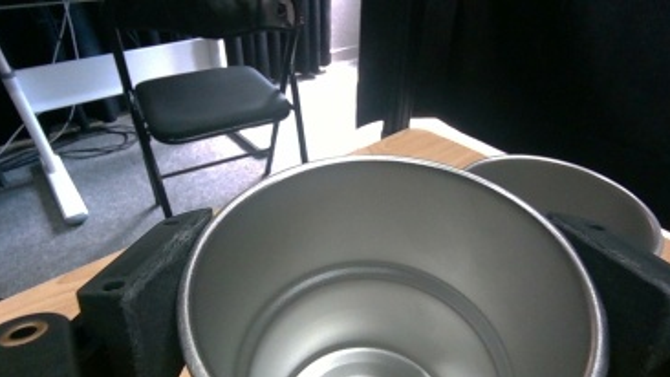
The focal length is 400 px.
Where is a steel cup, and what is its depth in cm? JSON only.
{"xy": [390, 302], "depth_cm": 11.3}
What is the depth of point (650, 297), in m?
0.066
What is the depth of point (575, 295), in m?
0.075
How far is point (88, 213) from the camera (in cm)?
138.0
